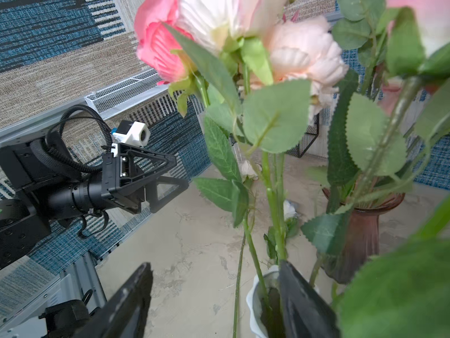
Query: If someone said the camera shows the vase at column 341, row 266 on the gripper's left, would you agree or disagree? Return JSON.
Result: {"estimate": "disagree"}
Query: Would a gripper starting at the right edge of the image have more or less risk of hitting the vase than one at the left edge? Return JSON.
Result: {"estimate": "more"}
